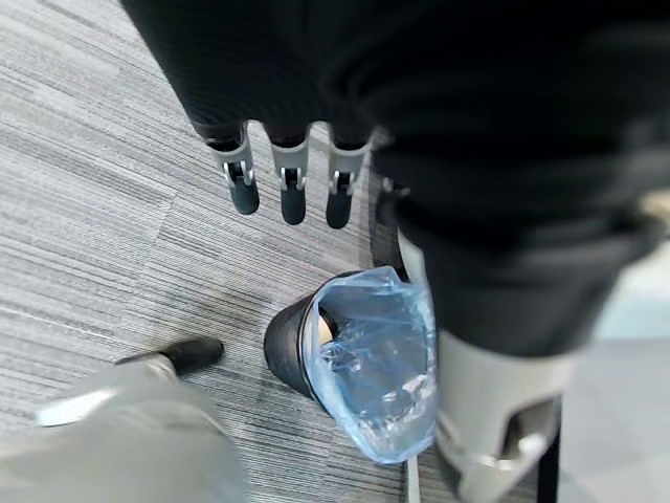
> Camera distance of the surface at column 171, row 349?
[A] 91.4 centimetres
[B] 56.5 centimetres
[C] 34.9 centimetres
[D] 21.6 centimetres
[B] 56.5 centimetres
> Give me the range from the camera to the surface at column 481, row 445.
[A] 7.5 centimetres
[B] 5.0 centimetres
[A] 7.5 centimetres
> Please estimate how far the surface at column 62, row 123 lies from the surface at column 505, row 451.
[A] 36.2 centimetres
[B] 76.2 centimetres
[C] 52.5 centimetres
[B] 76.2 centimetres
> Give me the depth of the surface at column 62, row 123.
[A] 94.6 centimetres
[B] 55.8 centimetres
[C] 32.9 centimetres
[B] 55.8 centimetres
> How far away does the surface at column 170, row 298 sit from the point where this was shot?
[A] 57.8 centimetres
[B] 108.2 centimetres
[A] 57.8 centimetres
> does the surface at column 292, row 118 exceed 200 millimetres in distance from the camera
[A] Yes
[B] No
[B] No
